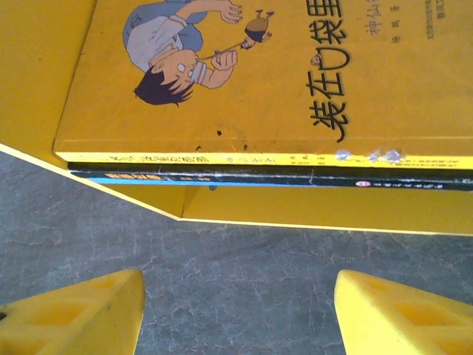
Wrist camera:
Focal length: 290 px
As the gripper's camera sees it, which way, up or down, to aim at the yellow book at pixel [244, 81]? up
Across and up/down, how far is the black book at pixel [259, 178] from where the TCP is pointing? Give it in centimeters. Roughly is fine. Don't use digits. right: one centimetre, up: one centimetre
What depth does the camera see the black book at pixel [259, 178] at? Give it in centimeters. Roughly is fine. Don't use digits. fourteen centimetres
